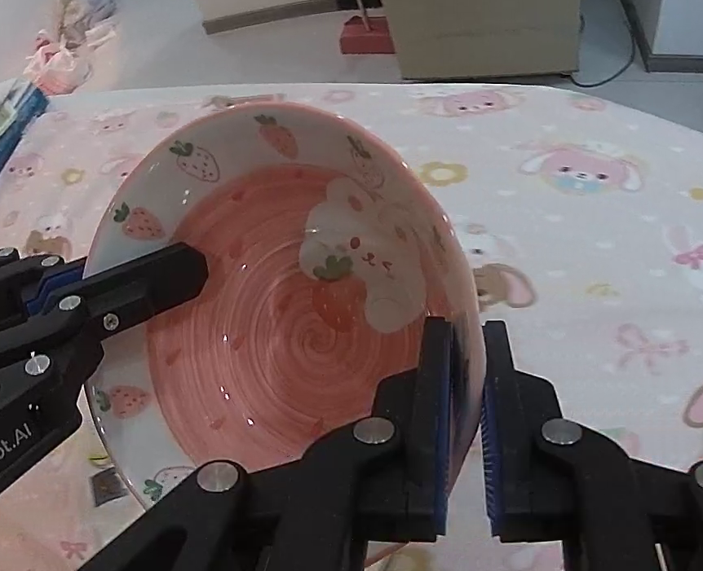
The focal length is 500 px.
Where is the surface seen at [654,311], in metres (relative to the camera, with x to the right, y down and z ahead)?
(0.181, 0.022, 0.265)

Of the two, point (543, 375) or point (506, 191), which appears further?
point (506, 191)

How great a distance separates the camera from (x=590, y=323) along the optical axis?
276mm

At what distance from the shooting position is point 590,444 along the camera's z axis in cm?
7.4

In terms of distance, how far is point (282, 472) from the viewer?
8.1cm

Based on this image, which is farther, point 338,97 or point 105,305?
point 338,97

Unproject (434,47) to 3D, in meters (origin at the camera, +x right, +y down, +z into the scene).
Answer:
(0.212, -0.650, 1.251)

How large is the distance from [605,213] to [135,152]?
439 millimetres

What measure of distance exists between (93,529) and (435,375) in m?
0.34

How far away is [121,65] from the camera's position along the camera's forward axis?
2.03m

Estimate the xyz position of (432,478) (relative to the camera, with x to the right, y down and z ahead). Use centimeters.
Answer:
(1.2, 3.1, 7.6)

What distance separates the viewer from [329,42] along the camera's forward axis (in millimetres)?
1630

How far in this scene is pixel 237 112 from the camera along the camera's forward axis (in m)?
0.13

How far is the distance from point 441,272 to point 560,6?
124.0 cm

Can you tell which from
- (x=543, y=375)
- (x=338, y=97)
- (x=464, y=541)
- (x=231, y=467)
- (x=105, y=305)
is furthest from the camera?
(x=338, y=97)

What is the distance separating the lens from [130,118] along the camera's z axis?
0.50 metres

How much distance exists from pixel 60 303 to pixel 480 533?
229mm

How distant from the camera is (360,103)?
16.21 inches

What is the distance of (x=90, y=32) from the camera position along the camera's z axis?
7.407ft

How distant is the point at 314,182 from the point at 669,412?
234 mm

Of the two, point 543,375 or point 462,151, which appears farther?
point 462,151

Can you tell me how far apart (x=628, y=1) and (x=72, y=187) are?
1.67m

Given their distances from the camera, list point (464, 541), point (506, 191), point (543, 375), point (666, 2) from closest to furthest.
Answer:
point (464, 541), point (543, 375), point (506, 191), point (666, 2)
